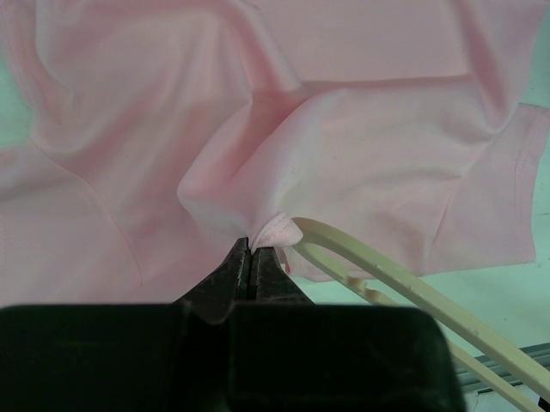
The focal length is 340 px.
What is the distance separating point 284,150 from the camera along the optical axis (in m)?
0.23

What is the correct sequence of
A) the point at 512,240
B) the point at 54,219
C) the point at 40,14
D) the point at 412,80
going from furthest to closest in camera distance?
the point at 512,240 > the point at 412,80 > the point at 54,219 > the point at 40,14

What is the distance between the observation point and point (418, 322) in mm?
33

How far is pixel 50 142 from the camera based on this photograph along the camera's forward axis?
22.7 centimetres

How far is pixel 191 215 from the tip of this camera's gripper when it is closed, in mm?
116

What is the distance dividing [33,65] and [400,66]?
0.27m

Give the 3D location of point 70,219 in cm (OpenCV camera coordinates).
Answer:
(-14.2, 0.7, 24.0)

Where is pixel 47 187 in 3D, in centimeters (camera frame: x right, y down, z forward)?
(-15.4, -1.5, 23.2)

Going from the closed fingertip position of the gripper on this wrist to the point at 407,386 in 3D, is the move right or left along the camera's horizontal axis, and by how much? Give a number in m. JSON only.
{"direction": "right", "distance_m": 0.018}

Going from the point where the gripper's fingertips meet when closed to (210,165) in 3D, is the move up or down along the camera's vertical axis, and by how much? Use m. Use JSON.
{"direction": "up", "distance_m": 0.049}

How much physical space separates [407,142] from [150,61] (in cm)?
21.2

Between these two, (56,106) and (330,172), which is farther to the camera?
(330,172)

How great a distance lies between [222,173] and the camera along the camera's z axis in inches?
9.74

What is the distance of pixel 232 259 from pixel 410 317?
8.6 centimetres

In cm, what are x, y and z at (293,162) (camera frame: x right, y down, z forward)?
(1.7, -3.1, 22.8)

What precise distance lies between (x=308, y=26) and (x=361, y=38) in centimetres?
4.4

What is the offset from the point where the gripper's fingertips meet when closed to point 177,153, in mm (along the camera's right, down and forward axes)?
(-61, -58, 97)

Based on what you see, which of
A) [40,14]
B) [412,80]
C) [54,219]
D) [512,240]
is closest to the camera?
[40,14]

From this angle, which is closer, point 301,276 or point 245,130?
point 245,130

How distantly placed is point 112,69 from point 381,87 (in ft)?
0.66

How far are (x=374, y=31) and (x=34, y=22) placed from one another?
0.24m

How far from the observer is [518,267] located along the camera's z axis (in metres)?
0.35

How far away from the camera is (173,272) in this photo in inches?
10.44

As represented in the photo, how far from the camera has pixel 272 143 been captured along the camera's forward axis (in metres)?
0.24

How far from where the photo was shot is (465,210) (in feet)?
1.04

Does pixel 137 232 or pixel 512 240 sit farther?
pixel 512 240

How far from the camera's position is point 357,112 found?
26.8cm
